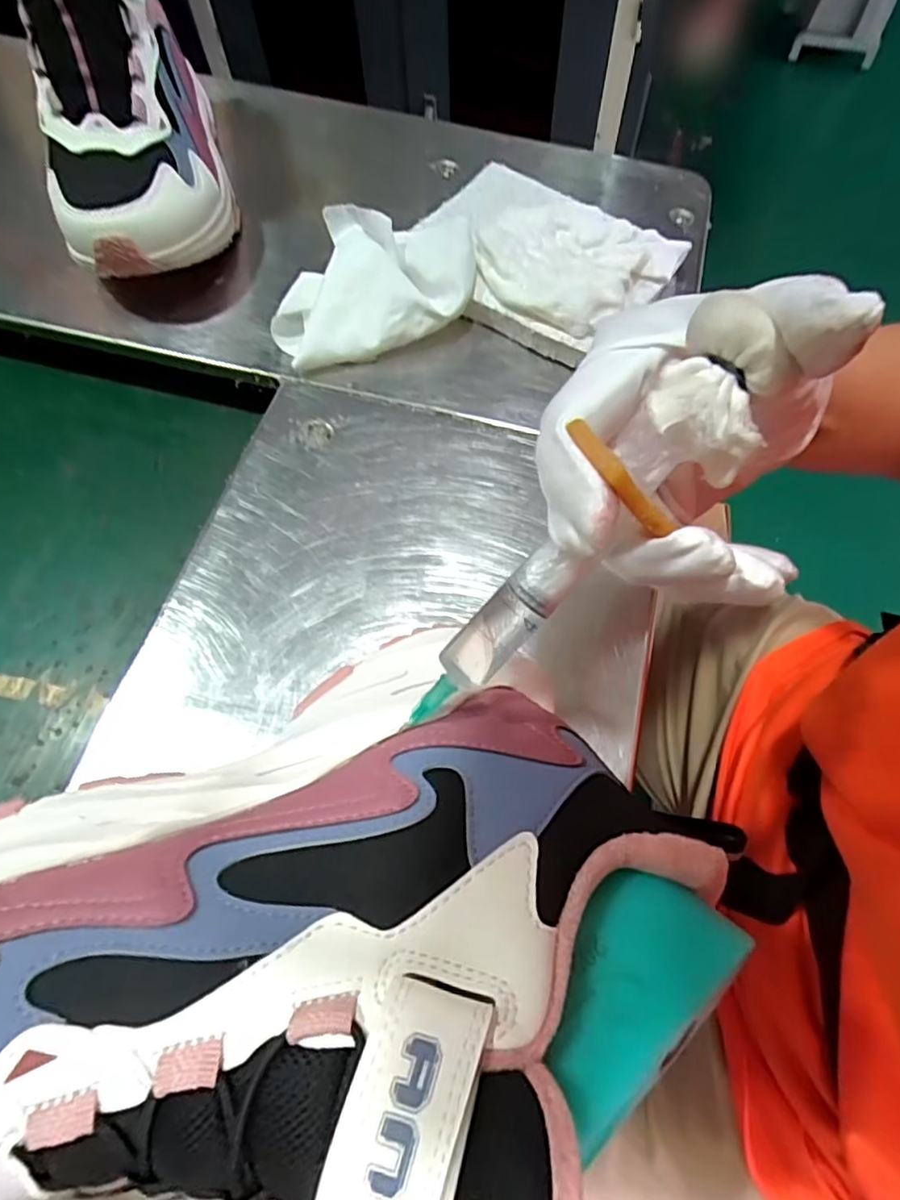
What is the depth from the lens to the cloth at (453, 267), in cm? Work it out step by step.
Edges: (302, 273), (681, 265)
Real span parallel to the image plane ≈ 24.5 cm
Span in the image = √((681 − 302)² + (273 − 265)²) = 379 px
Focal length ≈ 610 px
Depth = focal length × real span / span in the image = 610 × 24.5 / 379 = 39.4 cm
